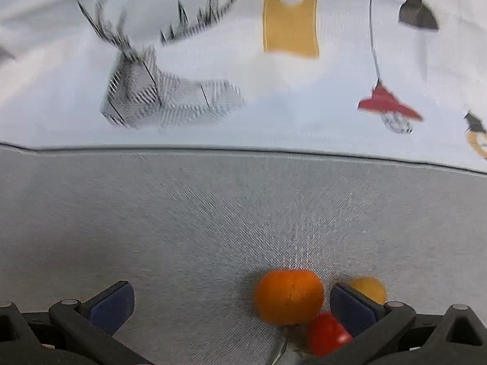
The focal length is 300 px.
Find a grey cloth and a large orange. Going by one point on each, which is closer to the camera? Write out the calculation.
Grey cloth: pixel (35, 230), depth ≈ 18.5 cm
Large orange: pixel (288, 296), depth ≈ 15.6 cm
Comparison: 15.6 < 18.5
Answer: large orange
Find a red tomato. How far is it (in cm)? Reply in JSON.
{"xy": [326, 334], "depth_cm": 14.9}
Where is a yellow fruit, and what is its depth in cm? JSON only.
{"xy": [371, 287], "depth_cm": 16.4}
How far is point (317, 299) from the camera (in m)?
0.158
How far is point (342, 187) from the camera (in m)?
0.219
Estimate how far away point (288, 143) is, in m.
0.235
